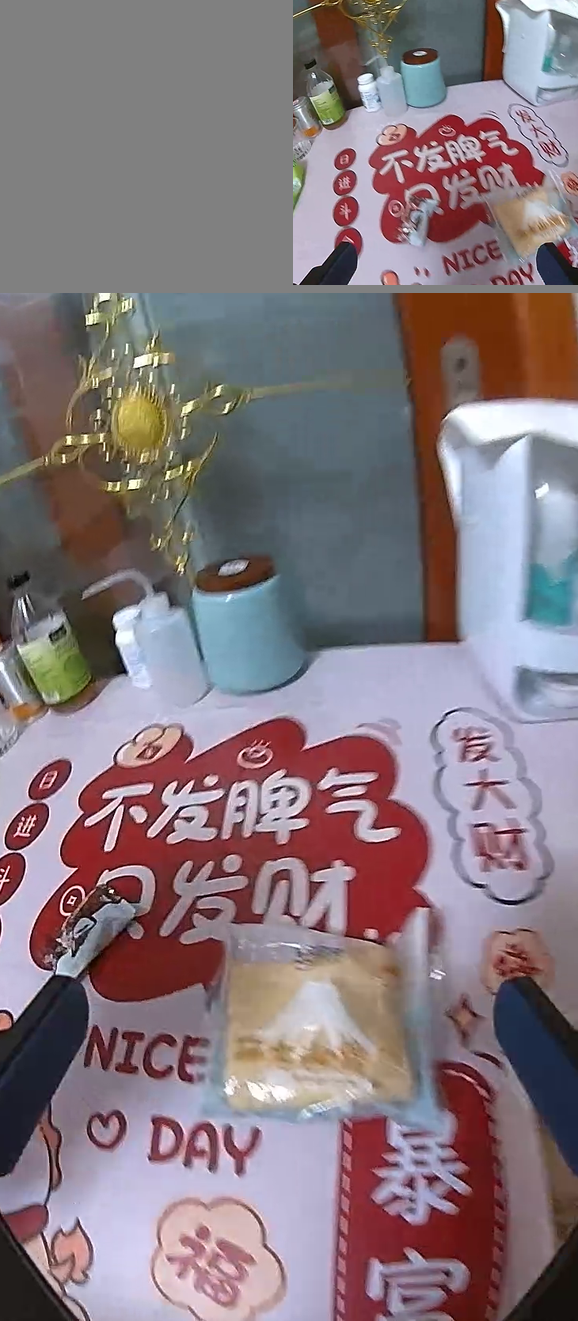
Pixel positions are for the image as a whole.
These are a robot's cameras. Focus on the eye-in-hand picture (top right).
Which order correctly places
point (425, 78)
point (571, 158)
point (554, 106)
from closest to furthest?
point (571, 158) → point (425, 78) → point (554, 106)

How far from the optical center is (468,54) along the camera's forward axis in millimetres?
631

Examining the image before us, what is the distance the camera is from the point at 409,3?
0.478m

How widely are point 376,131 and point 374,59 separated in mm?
214

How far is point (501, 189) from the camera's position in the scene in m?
0.369

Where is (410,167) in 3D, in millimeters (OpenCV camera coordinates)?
(-50, 49, 422)

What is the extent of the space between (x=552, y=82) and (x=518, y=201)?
335 mm

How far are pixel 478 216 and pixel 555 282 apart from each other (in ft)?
0.888

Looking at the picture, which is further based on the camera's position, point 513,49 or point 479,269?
point 513,49

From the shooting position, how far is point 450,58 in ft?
2.061

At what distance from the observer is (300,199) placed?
1.271ft

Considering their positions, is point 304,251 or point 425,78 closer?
point 304,251

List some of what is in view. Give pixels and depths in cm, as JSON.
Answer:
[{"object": "blurred cake pack", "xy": [533, 223], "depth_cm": 29.1}, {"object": "teal canister", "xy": [423, 78], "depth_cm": 50.3}, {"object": "snack stick", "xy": [415, 224], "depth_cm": 32.2}]

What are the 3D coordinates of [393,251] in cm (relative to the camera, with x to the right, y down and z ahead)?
(-6.8, 16.9, 30.2)

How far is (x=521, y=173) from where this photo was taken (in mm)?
393

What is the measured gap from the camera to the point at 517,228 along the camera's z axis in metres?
0.289

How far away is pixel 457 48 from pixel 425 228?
52.2cm

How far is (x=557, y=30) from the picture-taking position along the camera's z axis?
424 millimetres
